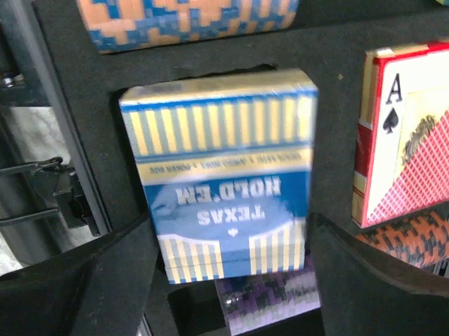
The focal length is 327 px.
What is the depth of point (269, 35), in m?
0.123
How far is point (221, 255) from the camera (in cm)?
14.0
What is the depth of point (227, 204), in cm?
12.7
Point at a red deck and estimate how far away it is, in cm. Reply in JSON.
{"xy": [420, 128], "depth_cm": 15.8}
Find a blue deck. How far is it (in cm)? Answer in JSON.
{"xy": [221, 173], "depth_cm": 12.0}
